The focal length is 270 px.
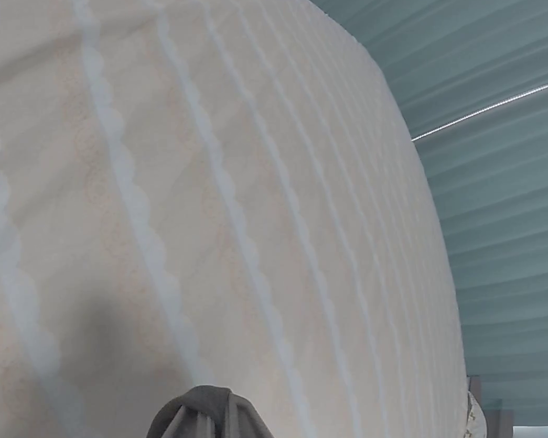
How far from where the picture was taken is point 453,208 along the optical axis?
49.47 inches

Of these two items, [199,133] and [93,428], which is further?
[199,133]

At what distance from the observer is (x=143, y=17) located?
0.199 m

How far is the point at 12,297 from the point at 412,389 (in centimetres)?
56.7

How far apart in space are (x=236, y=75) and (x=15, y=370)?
0.995 feet

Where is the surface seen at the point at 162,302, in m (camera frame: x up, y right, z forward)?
(-0.048, -0.064, 0.143)

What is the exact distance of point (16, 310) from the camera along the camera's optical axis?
0.085 m

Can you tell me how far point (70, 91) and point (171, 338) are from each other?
16.8 centimetres

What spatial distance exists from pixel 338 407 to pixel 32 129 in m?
0.342

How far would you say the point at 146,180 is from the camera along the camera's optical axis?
6.28 inches

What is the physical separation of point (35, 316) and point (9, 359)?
25 mm

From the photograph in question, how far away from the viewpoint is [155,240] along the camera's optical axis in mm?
152

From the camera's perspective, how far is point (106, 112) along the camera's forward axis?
0.495 ft

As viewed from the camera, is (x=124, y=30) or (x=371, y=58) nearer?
(x=124, y=30)

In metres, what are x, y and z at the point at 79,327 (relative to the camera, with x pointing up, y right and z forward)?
(-0.052, -0.095, 0.105)

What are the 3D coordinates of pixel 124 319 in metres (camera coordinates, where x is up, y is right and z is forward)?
(-0.053, -0.079, 0.124)

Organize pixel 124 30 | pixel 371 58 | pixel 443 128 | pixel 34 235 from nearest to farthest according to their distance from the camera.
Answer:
pixel 34 235 < pixel 124 30 < pixel 371 58 < pixel 443 128

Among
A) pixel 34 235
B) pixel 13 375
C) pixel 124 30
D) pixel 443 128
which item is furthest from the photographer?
pixel 443 128

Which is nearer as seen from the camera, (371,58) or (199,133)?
(199,133)

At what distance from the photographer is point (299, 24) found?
1.649ft

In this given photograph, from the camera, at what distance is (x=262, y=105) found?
0.285m

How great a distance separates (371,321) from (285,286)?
17.2 centimetres

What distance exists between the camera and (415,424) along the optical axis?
16.00 inches
